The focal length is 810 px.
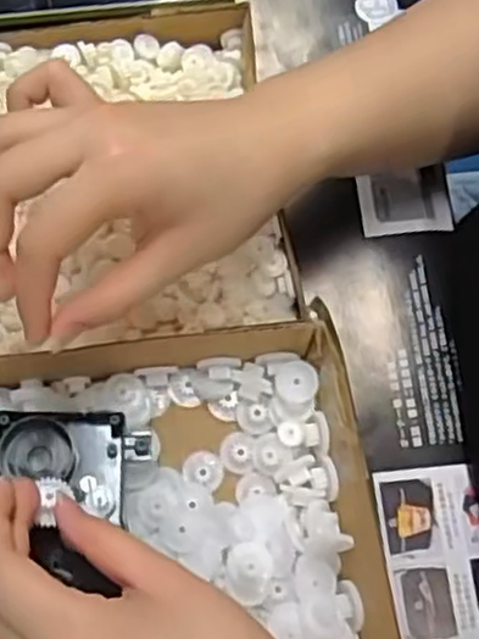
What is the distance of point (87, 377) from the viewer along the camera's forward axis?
1.306ft

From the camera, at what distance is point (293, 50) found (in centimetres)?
46.2

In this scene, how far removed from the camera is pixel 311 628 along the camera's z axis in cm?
36.5

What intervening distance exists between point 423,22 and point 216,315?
16.5cm

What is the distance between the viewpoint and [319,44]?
18.22 inches

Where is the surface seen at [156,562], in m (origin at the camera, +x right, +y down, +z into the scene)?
(-0.032, 0.092, 0.308)

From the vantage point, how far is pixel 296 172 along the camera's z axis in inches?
13.25

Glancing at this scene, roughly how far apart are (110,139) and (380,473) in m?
0.216

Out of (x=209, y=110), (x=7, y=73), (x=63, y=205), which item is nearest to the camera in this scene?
(x=63, y=205)

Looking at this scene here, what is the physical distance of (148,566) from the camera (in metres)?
0.305

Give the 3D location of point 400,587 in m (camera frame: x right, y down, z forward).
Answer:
(0.076, 0.127, 0.396)

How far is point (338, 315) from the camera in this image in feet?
1.403

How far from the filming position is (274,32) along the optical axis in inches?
18.17

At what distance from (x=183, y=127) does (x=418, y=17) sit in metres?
0.140

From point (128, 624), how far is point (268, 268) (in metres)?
0.183

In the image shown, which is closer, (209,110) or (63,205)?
(63,205)

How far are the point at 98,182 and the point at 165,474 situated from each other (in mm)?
164

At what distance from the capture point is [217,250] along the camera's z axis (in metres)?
0.331

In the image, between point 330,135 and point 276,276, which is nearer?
point 330,135

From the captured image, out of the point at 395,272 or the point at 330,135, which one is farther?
the point at 395,272

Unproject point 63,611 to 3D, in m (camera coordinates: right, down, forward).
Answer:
(-0.059, 0.097, 0.268)

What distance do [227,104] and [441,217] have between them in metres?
0.160

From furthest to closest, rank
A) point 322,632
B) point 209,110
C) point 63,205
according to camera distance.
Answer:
point 322,632
point 209,110
point 63,205
